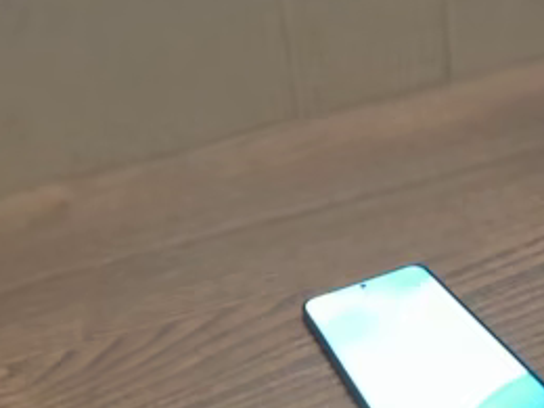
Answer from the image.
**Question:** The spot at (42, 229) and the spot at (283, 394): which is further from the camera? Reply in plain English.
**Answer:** Of the spot at (42, 229) and the spot at (283, 394), the more remote from the camera is the spot at (42, 229).

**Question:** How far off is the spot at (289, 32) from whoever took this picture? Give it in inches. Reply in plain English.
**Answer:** The spot at (289, 32) has a depth from the camera of 23.9 inches.

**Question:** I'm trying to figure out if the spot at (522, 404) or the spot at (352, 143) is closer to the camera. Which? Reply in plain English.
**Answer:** Measured from the camera, the closer of the spot at (522, 404) and the spot at (352, 143) is the spot at (522, 404).

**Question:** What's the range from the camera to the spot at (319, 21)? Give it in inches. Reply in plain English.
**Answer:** The camera depth at the spot at (319, 21) is 24.0 inches.

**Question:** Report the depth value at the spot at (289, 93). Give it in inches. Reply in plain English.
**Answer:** Judging by eye, the spot at (289, 93) is 24.8 inches from the camera.

